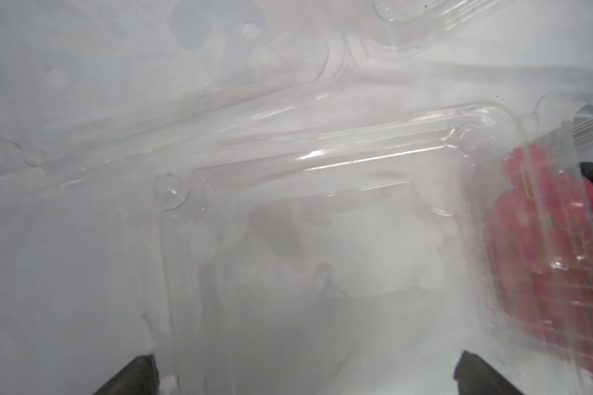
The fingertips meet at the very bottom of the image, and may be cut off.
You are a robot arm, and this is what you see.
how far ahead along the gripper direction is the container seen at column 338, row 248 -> approximately 1.8 inches
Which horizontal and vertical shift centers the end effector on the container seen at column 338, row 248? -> 0.5 inches to the right, 0.4 inches up
